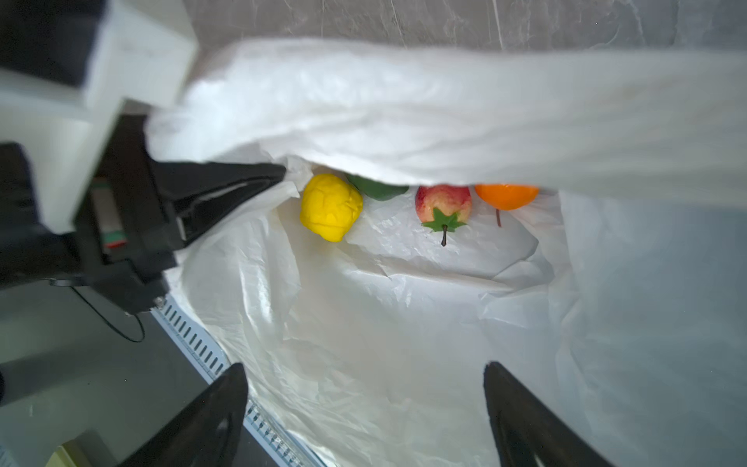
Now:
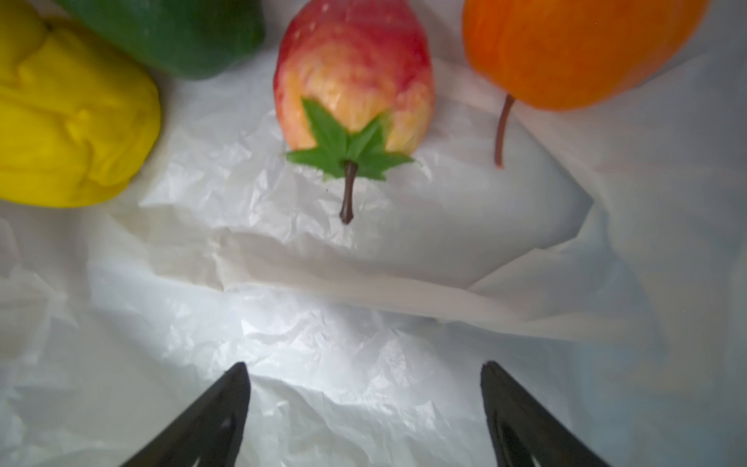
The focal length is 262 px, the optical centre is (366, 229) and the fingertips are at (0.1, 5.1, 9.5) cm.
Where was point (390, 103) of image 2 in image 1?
[459, 208]
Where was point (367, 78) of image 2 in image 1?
[452, 201]
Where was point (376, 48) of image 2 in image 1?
[454, 193]
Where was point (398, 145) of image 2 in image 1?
[461, 219]
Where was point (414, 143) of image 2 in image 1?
[466, 219]
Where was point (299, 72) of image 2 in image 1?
[431, 200]
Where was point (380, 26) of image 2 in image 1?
[455, 187]
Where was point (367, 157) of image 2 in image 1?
[451, 223]
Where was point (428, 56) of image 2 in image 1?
[469, 194]
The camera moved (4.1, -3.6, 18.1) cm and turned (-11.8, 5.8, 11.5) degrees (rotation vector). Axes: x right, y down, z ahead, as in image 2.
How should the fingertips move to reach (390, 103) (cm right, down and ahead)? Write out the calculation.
Match in image 1: (459, 208)
Lens distortion: small, but non-square pixels can throw off triangulation
Depth by eye ≈ 9.5 cm
Right of the camera ≈ 0.9 cm
Down from the camera ≈ -4.3 cm
Offset = (right, down, depth) − fingertips = (0.9, -4.3, 9.5) − (0.1, 5.1, 9.5) = (0.8, -9.4, 0.0) cm
Would closing now pinch that exact spot? no
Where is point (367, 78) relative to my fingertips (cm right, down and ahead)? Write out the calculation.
Match in image 1: (452, 201)
Lens distortion: small, but non-square pixels can throw off triangulation
Depth by eye ≈ 9.1 cm
Right of the camera ≈ 0.1 cm
Down from the camera ≈ -4.9 cm
Offset = (right, down, depth) − fingertips = (0.1, -4.9, 9.1) − (0.1, 5.1, 9.5) = (0.0, -10.0, -0.4) cm
Would closing now pinch that exact spot? no
